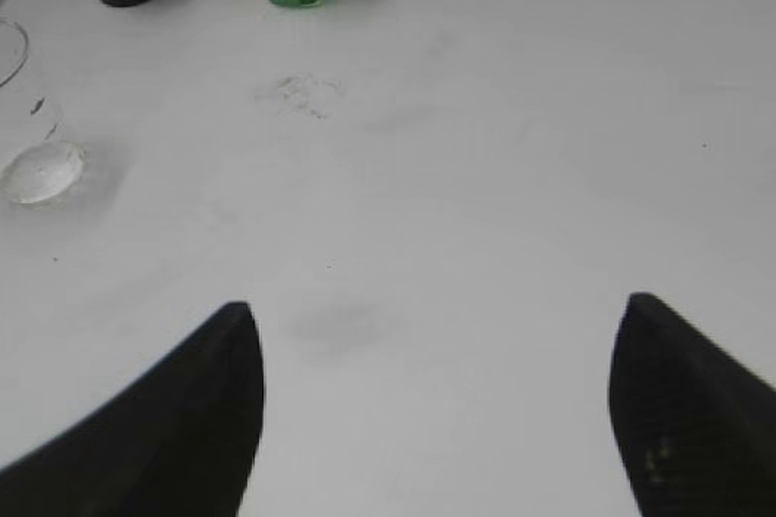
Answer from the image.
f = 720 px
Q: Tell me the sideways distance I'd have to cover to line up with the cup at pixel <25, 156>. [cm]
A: 23.3 centimetres left
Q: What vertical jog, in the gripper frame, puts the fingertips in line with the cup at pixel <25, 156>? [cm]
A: 7.4 centimetres down
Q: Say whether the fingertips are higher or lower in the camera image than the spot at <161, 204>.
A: lower
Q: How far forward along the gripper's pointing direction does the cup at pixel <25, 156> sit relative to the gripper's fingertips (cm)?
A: about 30.1 centimetres
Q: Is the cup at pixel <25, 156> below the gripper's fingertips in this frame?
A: no
